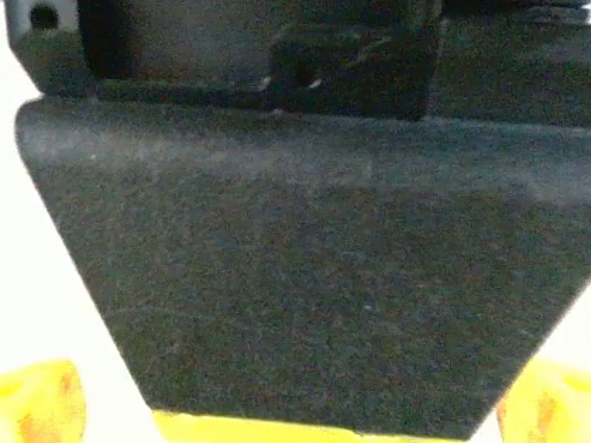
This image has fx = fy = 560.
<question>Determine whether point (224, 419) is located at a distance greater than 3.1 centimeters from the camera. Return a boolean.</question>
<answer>true</answer>
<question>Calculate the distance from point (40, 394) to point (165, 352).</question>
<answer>3.0 centimeters</answer>
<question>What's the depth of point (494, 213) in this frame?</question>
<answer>5.0 centimeters</answer>
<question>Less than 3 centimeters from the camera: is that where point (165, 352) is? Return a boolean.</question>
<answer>false</answer>
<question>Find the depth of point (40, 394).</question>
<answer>7.9 centimeters</answer>
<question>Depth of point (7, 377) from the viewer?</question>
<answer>8.5 centimeters</answer>
